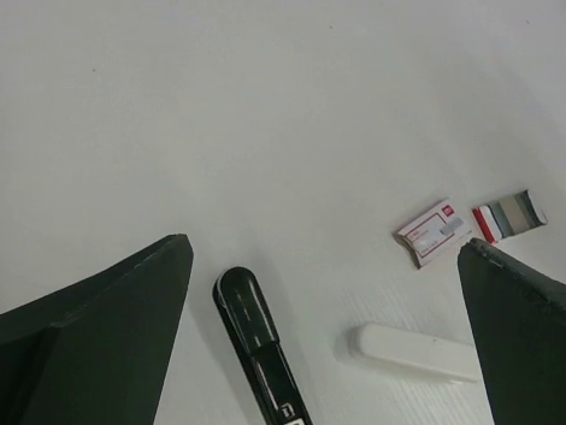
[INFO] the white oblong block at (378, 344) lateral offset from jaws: Right: 1.8 in
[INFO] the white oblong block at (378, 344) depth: 14.5 in
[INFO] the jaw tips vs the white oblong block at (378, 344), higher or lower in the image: Higher
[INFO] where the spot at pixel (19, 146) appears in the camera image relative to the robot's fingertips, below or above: Above
